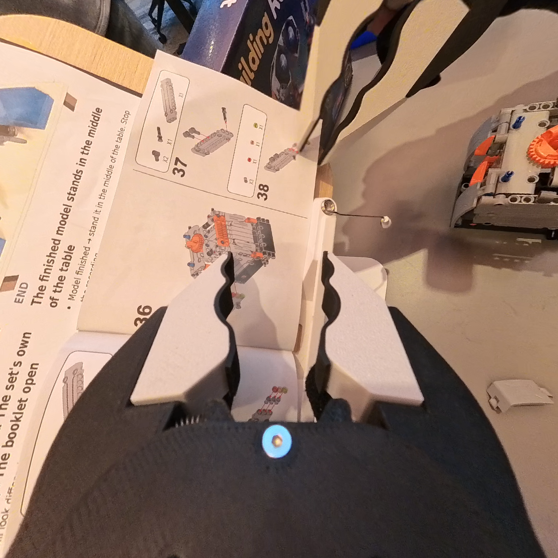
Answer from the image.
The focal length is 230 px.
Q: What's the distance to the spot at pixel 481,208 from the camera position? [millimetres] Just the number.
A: 206
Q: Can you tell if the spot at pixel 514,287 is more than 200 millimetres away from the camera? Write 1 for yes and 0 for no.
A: 1
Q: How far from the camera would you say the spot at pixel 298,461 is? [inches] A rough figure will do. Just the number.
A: 2
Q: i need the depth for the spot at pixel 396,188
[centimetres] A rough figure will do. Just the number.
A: 32
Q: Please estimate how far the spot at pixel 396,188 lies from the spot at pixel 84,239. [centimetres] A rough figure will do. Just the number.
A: 35
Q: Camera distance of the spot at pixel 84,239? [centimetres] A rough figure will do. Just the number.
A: 13
